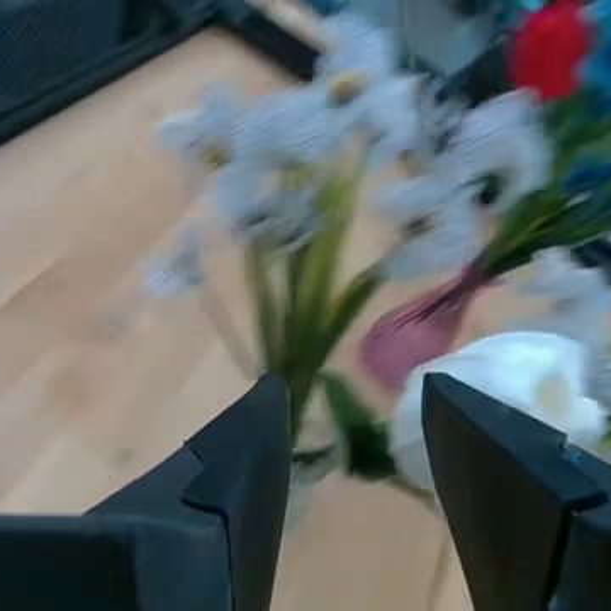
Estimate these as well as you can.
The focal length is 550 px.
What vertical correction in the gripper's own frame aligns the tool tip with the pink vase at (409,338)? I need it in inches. down: 5.1 inches
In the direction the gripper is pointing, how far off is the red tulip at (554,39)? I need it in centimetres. around 19.2 centimetres
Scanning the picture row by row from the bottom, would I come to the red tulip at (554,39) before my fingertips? no
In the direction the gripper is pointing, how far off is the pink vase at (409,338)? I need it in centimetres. around 34.3 centimetres
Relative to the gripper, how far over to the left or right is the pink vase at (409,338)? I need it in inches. right: 3.2 inches
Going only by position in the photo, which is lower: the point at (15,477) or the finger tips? the point at (15,477)
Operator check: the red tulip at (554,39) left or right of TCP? right
